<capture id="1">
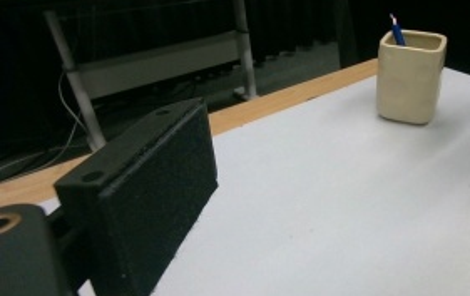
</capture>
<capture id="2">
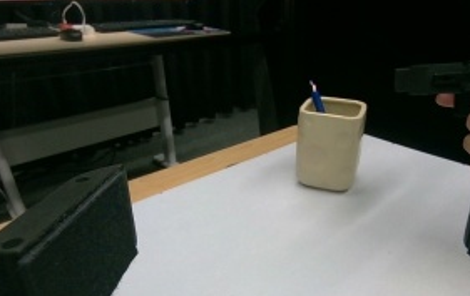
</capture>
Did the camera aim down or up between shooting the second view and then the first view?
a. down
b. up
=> a.
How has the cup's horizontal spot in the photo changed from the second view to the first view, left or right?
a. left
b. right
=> b.
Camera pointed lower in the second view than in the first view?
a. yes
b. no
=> b.
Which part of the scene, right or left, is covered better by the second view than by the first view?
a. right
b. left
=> a.
